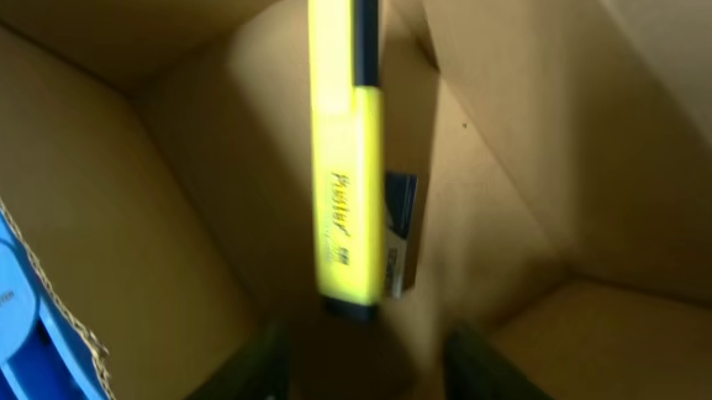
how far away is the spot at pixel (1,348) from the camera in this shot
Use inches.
6.2 in
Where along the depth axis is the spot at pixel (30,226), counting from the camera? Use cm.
9.1 cm
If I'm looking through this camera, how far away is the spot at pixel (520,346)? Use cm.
14.9 cm
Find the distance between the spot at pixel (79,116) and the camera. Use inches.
5.4 in
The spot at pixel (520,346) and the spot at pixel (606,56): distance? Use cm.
10.6 cm
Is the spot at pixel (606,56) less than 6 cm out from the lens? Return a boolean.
false
